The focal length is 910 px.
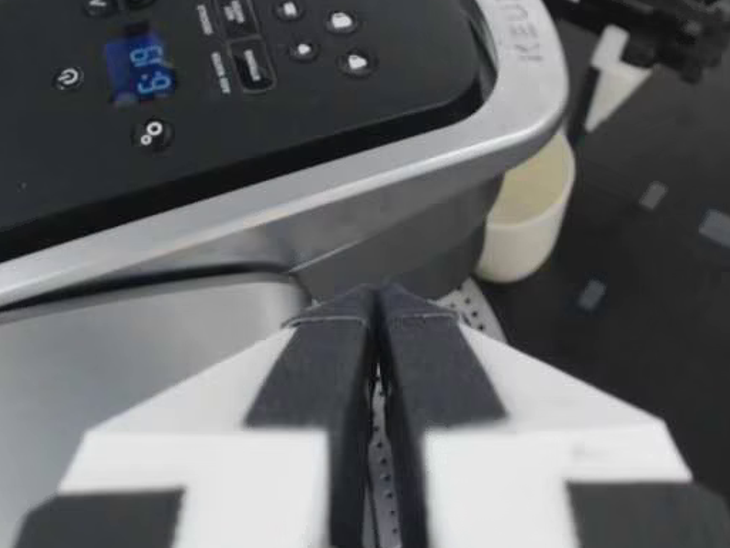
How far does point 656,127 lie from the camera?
1.890 feet

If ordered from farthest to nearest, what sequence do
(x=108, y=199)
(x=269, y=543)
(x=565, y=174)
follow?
1. (x=565, y=174)
2. (x=108, y=199)
3. (x=269, y=543)

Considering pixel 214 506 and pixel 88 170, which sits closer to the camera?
pixel 214 506

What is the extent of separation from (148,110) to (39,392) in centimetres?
7.9

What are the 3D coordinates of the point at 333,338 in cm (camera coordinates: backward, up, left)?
(-9.7, -0.7, 0.3)

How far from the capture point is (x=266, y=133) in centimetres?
24.2

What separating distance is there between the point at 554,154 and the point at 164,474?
45.5 cm

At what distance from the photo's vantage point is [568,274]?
543 mm

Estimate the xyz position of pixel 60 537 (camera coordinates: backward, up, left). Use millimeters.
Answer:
(-57, -17, 19)

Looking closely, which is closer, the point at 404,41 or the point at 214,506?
the point at 214,506

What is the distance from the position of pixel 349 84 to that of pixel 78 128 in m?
0.073

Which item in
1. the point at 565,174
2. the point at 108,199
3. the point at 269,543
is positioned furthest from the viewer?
the point at 565,174

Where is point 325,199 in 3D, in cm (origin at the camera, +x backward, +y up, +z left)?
(-24.0, 2.0, 1.0)

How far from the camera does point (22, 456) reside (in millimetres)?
220

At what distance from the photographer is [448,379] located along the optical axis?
8.2 cm

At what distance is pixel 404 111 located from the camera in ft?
0.810

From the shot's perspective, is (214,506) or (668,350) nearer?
(214,506)

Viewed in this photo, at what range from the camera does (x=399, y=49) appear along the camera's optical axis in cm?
25.7

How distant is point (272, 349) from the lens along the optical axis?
0.092m

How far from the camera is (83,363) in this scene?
228 millimetres

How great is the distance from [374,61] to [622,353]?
318 mm

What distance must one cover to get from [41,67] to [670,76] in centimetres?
45.1

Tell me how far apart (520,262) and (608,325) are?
0.065 metres
